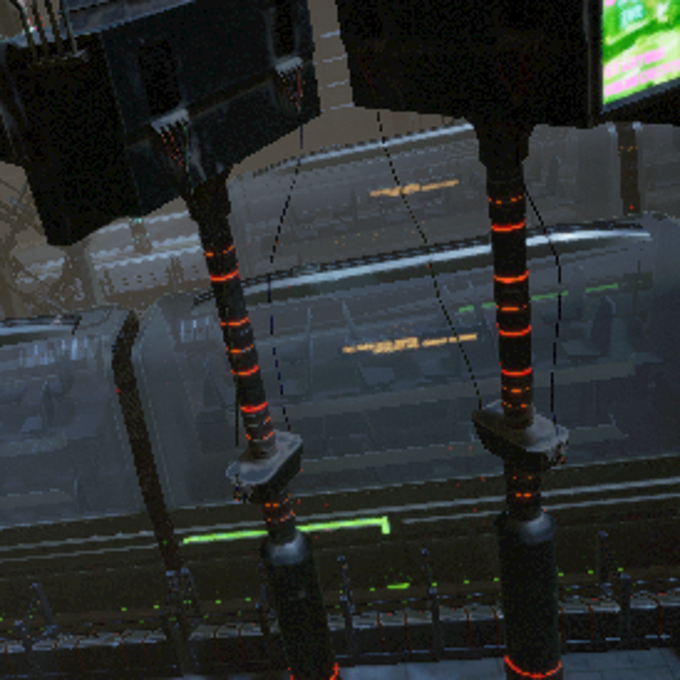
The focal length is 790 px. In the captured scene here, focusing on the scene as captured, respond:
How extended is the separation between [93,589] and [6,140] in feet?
32.1

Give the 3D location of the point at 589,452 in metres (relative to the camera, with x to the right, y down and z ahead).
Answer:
(3.56, 1.72, 12.95)

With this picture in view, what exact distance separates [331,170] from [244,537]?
80.3 feet

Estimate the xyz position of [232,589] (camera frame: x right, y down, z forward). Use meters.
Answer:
(-1.90, 4.22, 13.19)

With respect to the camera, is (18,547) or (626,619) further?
(18,547)

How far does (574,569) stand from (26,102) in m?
11.1

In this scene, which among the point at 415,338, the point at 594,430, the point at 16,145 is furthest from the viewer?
the point at 594,430

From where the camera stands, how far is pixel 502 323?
290 inches

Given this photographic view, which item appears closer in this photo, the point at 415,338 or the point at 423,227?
the point at 415,338

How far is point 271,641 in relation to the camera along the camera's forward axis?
11.6 m

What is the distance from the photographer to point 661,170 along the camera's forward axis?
19105 mm

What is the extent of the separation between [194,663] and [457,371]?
5.85 metres

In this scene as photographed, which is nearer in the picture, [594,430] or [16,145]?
[16,145]

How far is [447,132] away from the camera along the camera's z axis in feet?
58.1

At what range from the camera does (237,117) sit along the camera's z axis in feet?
20.5

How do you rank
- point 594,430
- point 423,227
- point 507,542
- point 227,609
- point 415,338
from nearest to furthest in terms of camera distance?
point 507,542 → point 415,338 → point 594,430 → point 227,609 → point 423,227

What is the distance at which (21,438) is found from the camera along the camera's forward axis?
41.0 ft

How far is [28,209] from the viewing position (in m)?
20.7

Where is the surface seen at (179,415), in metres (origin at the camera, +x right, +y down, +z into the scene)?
(-2.84, 1.32, 13.42)

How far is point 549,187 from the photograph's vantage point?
59.0 feet

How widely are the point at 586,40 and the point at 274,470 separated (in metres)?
4.49

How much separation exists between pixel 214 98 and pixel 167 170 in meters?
0.77

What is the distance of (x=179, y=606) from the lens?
40.3 ft
